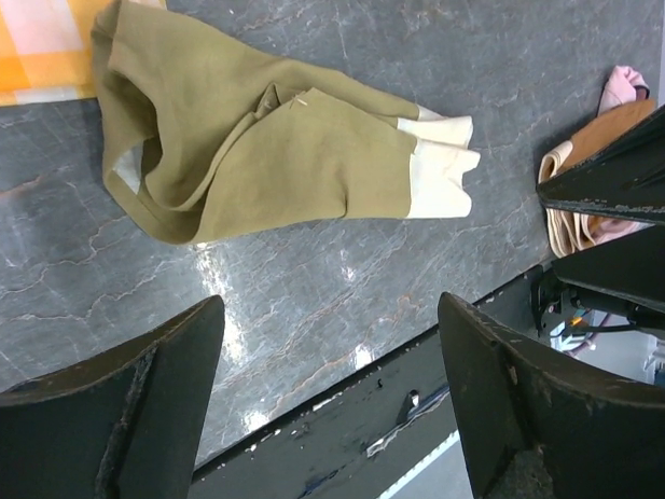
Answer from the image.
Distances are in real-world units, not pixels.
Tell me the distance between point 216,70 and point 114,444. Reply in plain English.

The direct distance between point 216,70 and point 114,444 works out to 19.1 centimeters.

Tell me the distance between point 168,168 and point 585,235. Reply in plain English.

The direct distance between point 168,168 and point 585,235 works out to 43.8 centimeters.

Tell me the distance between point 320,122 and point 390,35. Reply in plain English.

The direct distance between point 320,122 and point 390,35 works out to 10.0 centimeters.

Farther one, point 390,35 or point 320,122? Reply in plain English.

Ranking point 390,35 and point 320,122 by depth, the farther comes out as point 390,35.

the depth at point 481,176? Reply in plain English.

The distance between the lens and point 481,176 is 38.1 centimeters.

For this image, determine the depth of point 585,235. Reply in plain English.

As far as I can tell, point 585,235 is 45.9 centimeters from the camera.

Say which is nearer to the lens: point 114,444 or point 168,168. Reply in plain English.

Between point 114,444 and point 168,168, the one closer to the camera is point 114,444.

